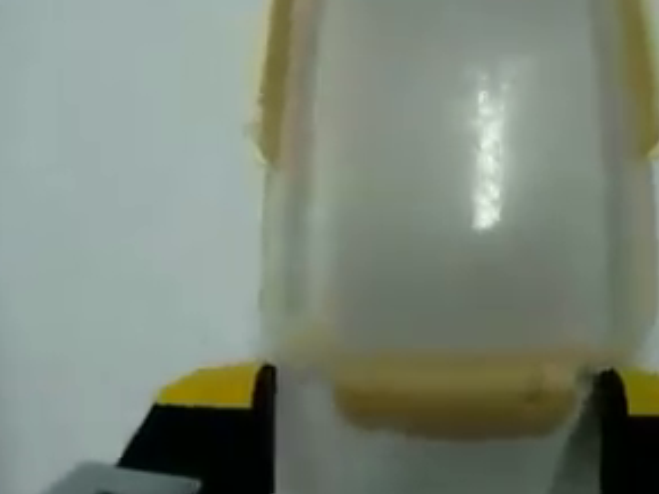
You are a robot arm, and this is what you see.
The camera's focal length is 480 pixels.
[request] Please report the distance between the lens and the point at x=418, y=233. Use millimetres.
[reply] Close to 128 millimetres.
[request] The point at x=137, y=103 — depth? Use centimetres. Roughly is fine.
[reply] 17 centimetres.
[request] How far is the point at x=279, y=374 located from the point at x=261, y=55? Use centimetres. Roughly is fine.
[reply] Roughly 10 centimetres.
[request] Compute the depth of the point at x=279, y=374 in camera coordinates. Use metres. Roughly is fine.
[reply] The camera is 0.14 metres from the point at x=279, y=374.
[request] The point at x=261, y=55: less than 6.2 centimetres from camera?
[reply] No
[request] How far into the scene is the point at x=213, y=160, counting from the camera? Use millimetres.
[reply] The point at x=213, y=160 sits about 157 millimetres away.
